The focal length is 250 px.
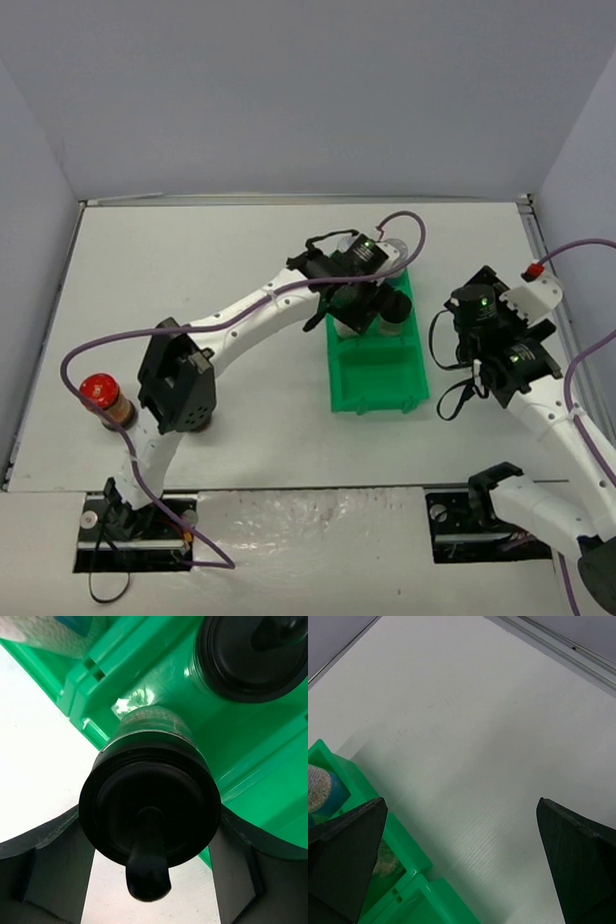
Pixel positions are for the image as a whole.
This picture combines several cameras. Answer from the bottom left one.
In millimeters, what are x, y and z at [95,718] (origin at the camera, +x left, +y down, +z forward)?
(49, -44, 215)

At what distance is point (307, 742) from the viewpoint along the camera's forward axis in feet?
0.542

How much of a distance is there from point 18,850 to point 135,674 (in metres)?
0.180

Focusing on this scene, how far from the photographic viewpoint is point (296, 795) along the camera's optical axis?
25.3 centimetres

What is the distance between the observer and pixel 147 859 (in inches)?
2.99

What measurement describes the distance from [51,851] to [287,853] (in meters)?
0.074

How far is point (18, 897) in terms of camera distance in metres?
0.067

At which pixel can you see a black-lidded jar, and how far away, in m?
[150,808], 0.102 m

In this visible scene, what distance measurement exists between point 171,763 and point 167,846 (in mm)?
37

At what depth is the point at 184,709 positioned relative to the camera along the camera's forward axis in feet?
0.791

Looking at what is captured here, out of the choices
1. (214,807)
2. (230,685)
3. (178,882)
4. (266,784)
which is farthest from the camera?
(178,882)

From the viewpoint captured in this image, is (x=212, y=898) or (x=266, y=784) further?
(x=212, y=898)

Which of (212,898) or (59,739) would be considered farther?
(212,898)

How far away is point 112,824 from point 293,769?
213 millimetres

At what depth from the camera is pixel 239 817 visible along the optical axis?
0.106 meters

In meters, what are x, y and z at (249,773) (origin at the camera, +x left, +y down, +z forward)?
(-0.068, 0.003, 0.175)

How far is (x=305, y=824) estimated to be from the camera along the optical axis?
0.793ft

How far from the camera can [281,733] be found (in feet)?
0.543
